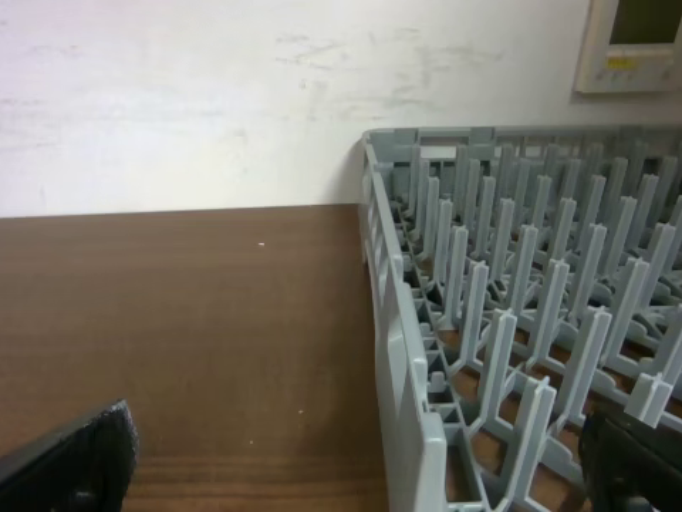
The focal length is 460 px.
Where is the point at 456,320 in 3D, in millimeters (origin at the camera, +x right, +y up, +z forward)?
(96, -54, 381)

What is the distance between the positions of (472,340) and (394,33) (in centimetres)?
37.4

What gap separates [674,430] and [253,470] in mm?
268

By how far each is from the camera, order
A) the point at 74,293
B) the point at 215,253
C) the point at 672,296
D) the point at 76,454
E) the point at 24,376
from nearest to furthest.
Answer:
the point at 76,454 → the point at 24,376 → the point at 672,296 → the point at 74,293 → the point at 215,253

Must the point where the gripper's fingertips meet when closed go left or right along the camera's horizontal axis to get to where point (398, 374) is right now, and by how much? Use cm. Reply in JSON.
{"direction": "right", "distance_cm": 2.8}

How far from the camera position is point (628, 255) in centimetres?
47.5

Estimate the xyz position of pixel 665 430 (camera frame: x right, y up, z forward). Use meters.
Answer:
(0.210, -0.112, 0.290)

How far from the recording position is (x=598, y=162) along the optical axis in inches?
21.61

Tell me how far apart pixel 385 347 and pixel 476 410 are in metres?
0.077

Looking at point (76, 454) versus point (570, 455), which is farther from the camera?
point (570, 455)

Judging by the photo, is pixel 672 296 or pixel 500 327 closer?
pixel 500 327

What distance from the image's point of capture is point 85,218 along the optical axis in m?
0.603

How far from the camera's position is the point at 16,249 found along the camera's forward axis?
0.533 meters

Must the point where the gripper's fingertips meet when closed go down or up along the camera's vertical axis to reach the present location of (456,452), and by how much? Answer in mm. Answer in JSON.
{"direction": "down", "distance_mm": 75}

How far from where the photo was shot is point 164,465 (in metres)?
0.284

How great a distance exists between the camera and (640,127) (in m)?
0.556

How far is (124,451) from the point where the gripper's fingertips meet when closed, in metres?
0.045

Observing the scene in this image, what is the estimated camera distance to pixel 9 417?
0.320m

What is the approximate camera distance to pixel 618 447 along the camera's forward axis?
80mm

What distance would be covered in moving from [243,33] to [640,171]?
493 millimetres

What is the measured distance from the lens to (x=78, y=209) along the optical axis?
612 millimetres

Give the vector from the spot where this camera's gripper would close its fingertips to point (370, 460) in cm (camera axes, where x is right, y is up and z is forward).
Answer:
(1.6, -9.1, 18.8)

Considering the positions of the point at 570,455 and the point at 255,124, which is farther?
the point at 255,124

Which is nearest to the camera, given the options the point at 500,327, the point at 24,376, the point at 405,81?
the point at 500,327

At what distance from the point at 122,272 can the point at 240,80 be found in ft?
0.839

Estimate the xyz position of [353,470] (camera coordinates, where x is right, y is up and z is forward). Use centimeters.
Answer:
(0.8, -12.9, 27.8)

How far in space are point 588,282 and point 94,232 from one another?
54.5cm
